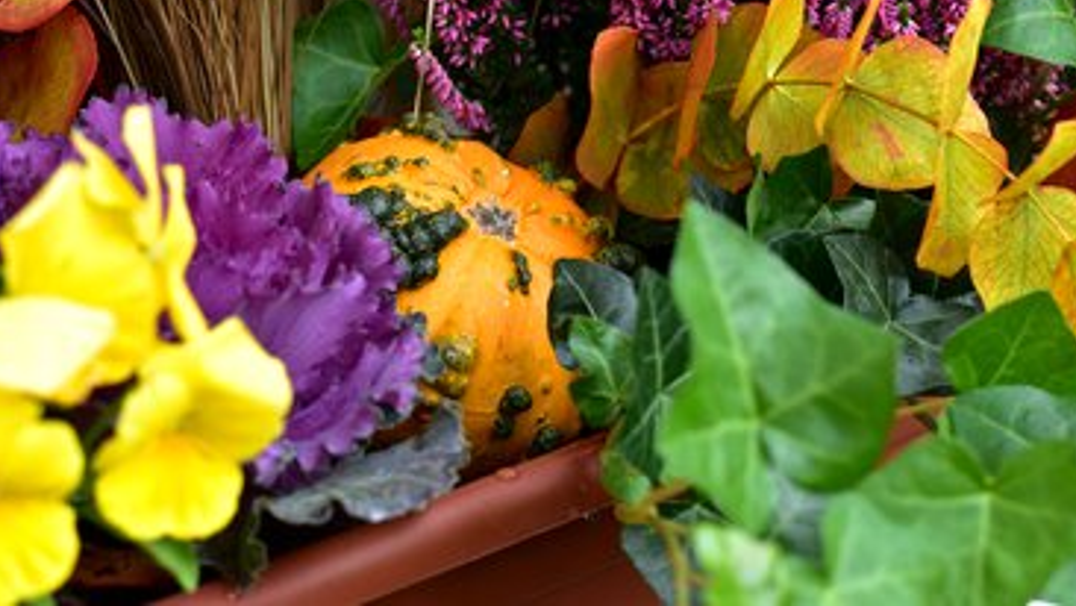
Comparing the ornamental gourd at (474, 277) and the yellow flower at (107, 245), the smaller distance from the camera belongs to the yellow flower.
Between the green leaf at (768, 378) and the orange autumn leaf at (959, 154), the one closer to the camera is the green leaf.
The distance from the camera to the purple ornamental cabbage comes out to 53.6 cm.
